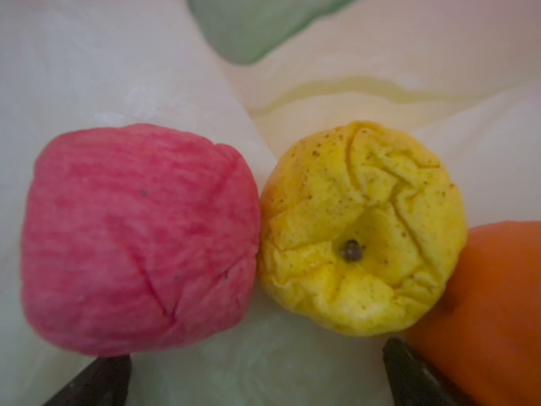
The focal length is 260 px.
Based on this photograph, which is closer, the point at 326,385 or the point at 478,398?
the point at 478,398

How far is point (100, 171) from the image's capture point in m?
0.063

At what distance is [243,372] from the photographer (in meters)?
0.103

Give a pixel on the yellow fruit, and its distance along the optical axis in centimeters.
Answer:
(362, 227), 8.3 centimeters

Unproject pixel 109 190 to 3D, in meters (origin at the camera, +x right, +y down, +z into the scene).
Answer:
(-0.039, -0.003, 0.061)

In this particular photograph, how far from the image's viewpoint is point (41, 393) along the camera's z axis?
0.085m

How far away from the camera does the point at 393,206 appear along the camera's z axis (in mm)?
80

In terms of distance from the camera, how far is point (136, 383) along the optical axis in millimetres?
93

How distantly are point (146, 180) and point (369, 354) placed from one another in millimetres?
112

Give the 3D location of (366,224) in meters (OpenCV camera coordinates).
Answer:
(0.029, 0.006, 0.082)

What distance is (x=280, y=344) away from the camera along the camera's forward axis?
0.366ft

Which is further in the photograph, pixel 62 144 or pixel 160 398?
pixel 160 398

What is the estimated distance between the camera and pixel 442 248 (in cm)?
7.9

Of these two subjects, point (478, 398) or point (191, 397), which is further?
point (191, 397)

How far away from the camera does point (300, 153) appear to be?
88 millimetres

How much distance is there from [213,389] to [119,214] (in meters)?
0.075

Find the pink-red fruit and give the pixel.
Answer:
[138, 241]

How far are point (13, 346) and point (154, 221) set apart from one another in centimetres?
8.6
